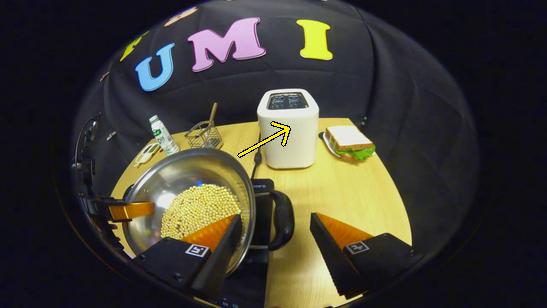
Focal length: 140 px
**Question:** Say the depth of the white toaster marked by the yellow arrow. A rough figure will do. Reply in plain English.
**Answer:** The white toaster marked by the yellow arrow lies at roughly 26 cm from the camera.

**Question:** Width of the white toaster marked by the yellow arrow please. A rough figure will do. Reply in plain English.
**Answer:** The width across the white toaster marked by the yellow arrow works out to 12 cm.

